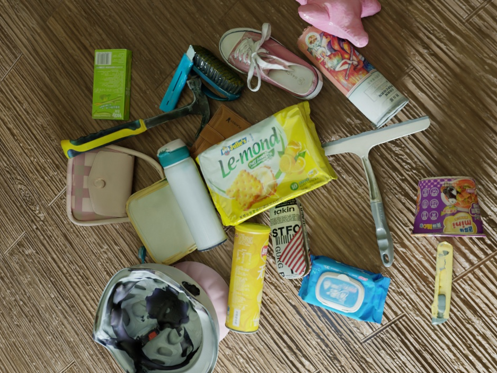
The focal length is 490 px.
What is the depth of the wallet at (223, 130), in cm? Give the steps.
Opposite edges: (190, 154), (248, 121)
True size across the line of sight ≈ 13.5 cm
Apparent size = √((248 - 190)² + (154 - 121)²) = 67 px
Depth = focal length · true size / apparent size = 490 · 13.5 / 67 = 98.7 cm
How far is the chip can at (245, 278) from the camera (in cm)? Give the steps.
Opposite edges: (253, 223), (242, 332)
True size across the line of sight ≈ 22.1 cm
Apparent size = √((253 - 242)² + (332 - 223)²) = 110 px
Depth = focal length · true size / apparent size = 490 · 22.1 / 110 = 98.4 cm
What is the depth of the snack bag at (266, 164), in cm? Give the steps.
Opposite edges: (208, 189), (319, 138)
True size across the line of sight ≈ 23.2 cm
Apparent size = √((319 - 208)² + (189 - 138)²) = 122 px
Depth = focal length · true size / apparent size = 490 · 23.2 / 122 = 93.2 cm
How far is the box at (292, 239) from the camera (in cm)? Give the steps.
Opposite edges: (284, 202), (295, 279)
True size across the line of sight ≈ 14.9 cm
Apparent size = √((295 - 284)² + (279 - 202)²) = 78 px
Depth = focal length · true size / apparent size = 490 · 14.9 / 78 = 93.6 cm
